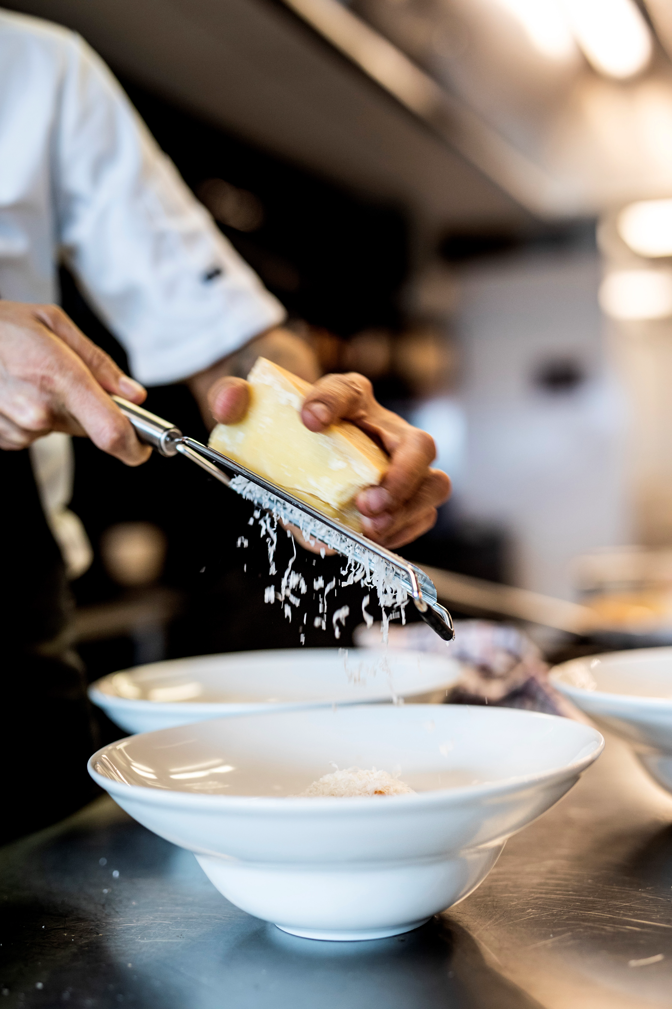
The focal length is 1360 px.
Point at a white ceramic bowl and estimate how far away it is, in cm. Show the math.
Position in the image: (347, 834)
Endpoints: (125, 809), (576, 777)
Span in pixels = √((576 − 125)² + (809 − 777)²) = 452 px
Real span ≈ 22.7 cm
Distance from the camera = focal length × real span ÷ span in pixels = 1360 × 22.7 ÷ 452 = 68.3 cm
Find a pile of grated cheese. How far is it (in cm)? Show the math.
Position in the image: (355, 785)
Endpoints: (290, 796), (411, 788)
Span in pixels = √((411 − 290)² + (796 − 788)²) = 121 px
Real span ≈ 6.6 cm
Distance from the camera = focal length × real span ÷ span in pixels = 1360 × 6.6 ÷ 121 = 74.2 cm
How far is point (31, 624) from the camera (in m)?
0.99
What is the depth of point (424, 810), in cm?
62.7
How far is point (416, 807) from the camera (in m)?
0.62
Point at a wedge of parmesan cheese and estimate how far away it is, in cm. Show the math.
Position in the image: (300, 448)
Endpoints: (250, 408), (359, 490)
Span in pixels = √((359 − 250)² + (490 − 408)²) = 136 px
Real span ≈ 8.4 cm
Distance from the camera = focal length × real span ÷ span in pixels = 1360 × 8.4 ÷ 136 = 84.0 cm
